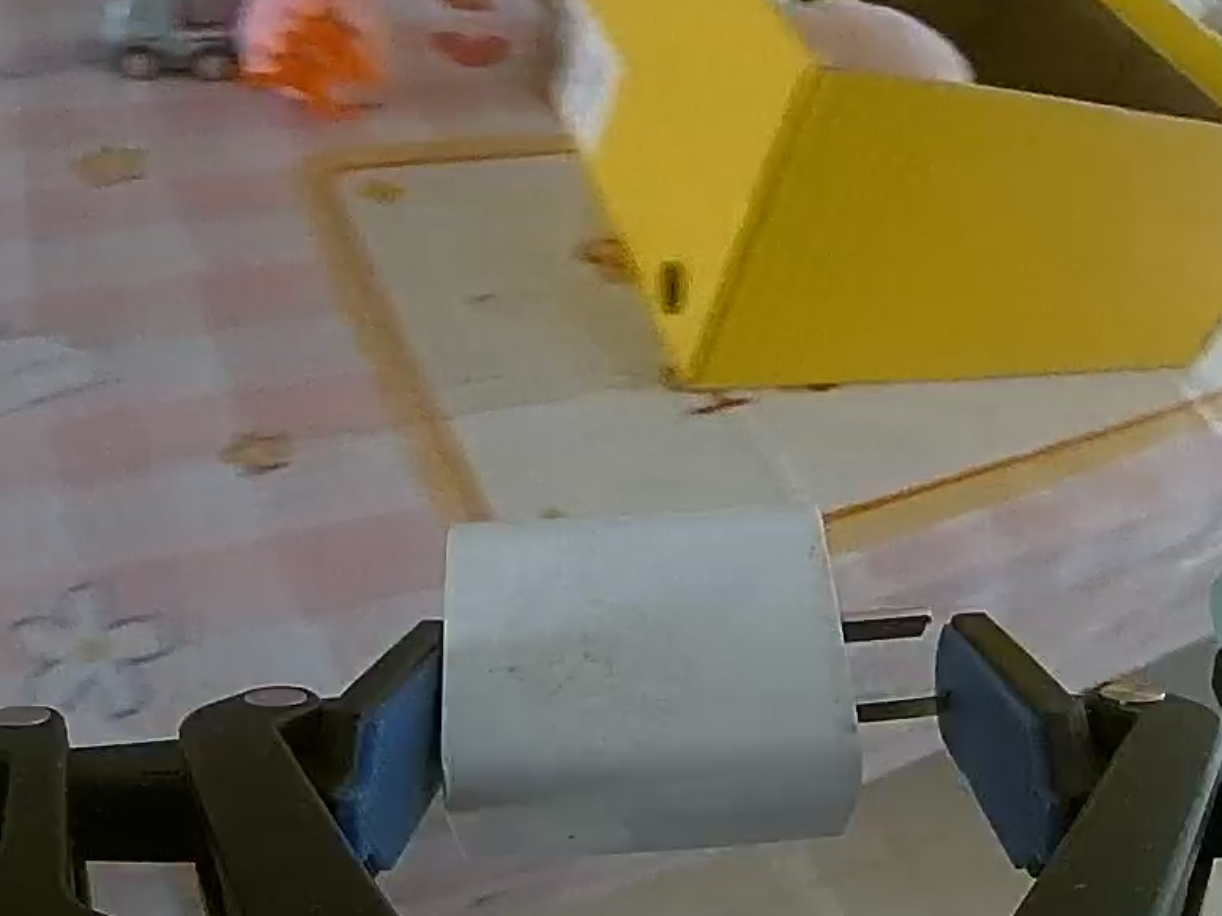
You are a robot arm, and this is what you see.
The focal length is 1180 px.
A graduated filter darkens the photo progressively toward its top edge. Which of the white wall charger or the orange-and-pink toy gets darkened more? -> The orange-and-pink toy.
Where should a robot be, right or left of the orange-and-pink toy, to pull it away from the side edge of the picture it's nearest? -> Right.
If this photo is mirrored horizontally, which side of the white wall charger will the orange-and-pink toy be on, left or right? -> Right.
